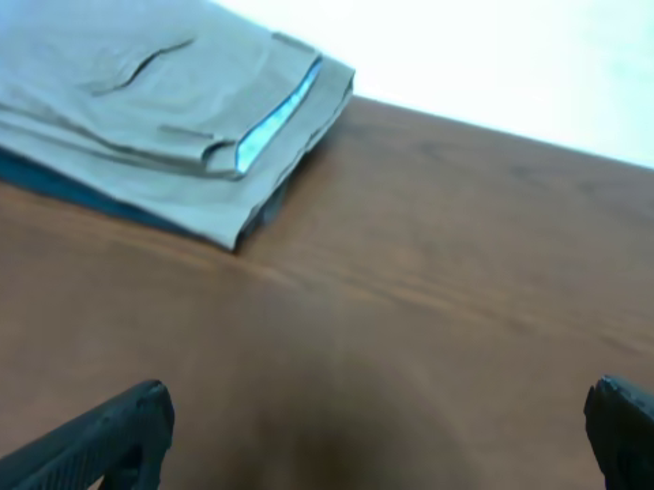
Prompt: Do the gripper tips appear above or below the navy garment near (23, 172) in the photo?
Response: In the photo, the gripper tips are below the navy garment near (23, 172).

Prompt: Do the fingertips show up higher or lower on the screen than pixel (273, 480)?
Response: In the image, the fingertips appear higher than pixel (273, 480).

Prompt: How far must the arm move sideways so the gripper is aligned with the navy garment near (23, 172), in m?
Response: The side offset from the fingertips to the navy garment near (23, 172) works out to 0.259m to the left.

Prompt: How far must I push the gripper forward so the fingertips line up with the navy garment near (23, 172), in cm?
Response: In the gripper's forward direction, the gap from the tips to the navy garment near (23, 172) measures 23.8cm.

